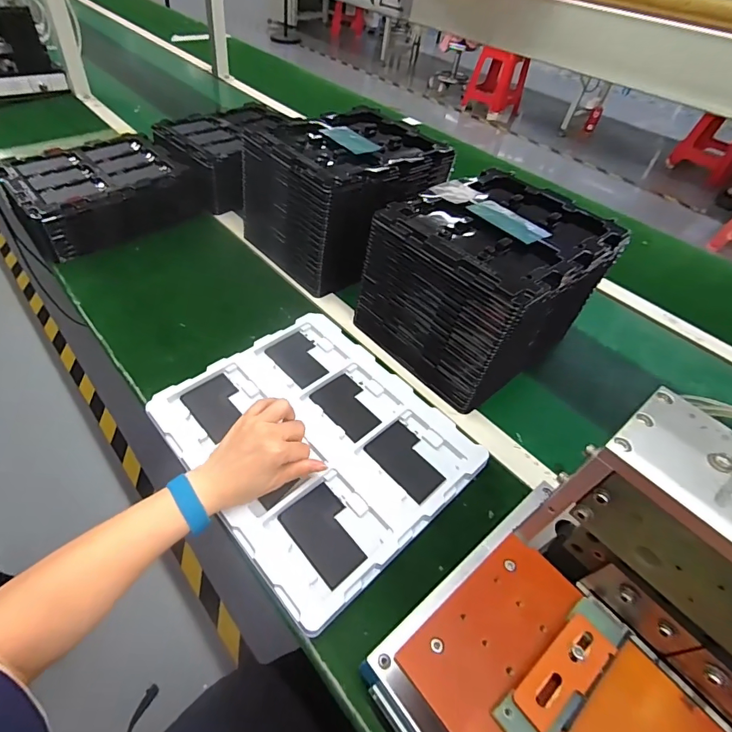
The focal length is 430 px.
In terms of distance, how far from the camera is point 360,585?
41.9 cm

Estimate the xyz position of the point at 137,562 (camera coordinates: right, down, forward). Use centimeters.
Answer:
(-20.5, 17.4, 37.0)

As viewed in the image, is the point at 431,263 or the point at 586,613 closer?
the point at 586,613

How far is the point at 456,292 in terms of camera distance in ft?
1.627

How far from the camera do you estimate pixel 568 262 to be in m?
0.518

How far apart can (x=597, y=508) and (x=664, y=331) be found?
56.6cm

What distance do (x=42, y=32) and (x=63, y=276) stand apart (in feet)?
2.860

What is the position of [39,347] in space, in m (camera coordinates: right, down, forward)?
(-1.111, -0.064, 1.356)

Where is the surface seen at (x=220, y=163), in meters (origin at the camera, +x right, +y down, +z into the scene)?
(-0.270, -0.372, 0.755)

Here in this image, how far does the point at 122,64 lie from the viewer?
3.965ft

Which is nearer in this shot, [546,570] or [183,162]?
[546,570]

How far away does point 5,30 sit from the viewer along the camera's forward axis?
98.2 cm

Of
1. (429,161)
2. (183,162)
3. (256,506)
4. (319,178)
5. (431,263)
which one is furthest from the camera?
(183,162)

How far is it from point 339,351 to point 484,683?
0.400 meters

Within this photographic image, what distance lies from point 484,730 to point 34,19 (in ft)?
5.209

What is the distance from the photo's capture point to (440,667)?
1.008 feet

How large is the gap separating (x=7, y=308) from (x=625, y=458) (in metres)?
1.883

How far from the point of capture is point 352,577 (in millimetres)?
422

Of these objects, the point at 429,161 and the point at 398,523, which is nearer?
the point at 398,523

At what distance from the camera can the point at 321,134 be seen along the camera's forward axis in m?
0.666

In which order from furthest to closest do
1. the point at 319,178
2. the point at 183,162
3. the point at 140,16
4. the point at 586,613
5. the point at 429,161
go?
the point at 140,16 → the point at 183,162 → the point at 429,161 → the point at 319,178 → the point at 586,613

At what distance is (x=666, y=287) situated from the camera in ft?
2.939

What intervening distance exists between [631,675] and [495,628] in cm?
8.5
